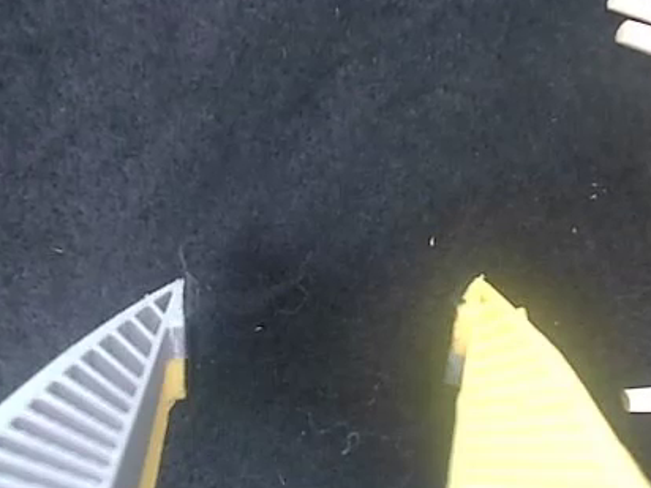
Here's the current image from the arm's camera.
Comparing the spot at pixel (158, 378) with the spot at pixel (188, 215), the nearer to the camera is the spot at pixel (158, 378).
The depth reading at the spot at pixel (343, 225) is 5.2 inches.
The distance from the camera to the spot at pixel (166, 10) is 4.9 inches.
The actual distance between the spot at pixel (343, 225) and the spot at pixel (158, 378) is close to 1.8 inches.
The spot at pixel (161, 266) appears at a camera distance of 5.2 inches.
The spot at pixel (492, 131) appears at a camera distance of 5.2 inches.
